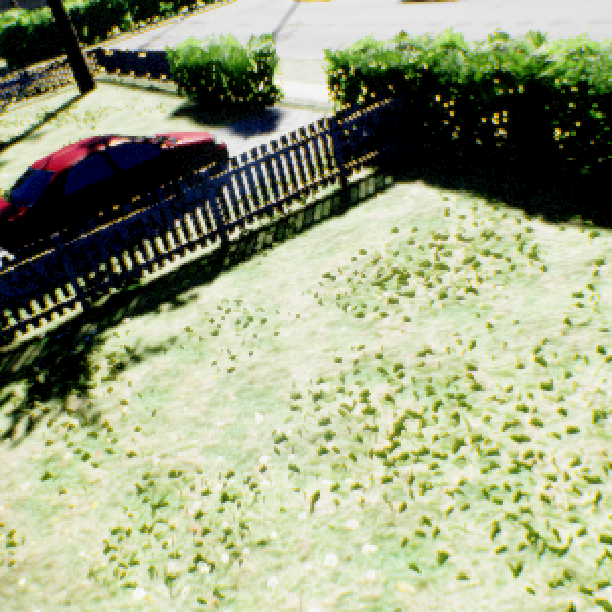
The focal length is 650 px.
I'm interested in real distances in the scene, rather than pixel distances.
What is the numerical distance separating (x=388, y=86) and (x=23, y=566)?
991cm

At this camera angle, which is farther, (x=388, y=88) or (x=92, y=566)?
(x=388, y=88)

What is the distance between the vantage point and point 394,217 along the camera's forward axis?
33.2ft

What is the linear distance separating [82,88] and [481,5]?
53.7 ft

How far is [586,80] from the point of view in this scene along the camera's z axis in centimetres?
891

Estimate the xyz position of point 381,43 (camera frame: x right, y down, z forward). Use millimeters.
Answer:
(1491, -5346, 13081)

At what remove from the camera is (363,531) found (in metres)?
5.41

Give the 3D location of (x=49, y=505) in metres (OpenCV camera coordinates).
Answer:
(-2.58, 1.98, 6.37)

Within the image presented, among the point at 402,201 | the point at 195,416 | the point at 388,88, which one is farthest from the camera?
the point at 388,88

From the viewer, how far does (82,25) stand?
43.3 metres

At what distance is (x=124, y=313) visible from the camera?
30.9ft

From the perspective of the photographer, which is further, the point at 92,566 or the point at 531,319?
the point at 531,319

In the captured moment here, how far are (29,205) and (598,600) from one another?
33.0 feet

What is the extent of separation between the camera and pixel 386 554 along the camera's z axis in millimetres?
5201

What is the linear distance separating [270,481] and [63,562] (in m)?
1.98

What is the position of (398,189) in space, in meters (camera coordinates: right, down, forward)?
(1.51, -1.99, 11.01)

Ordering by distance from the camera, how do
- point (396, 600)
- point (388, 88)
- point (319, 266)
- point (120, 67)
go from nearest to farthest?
point (396, 600) < point (319, 266) < point (388, 88) < point (120, 67)

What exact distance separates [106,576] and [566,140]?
823 centimetres

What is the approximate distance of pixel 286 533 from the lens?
554cm

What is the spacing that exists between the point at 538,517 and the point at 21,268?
23.9 feet

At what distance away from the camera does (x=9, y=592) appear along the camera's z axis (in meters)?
5.57

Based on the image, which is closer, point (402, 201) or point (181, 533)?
point (181, 533)

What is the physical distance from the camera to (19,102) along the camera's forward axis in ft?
93.7
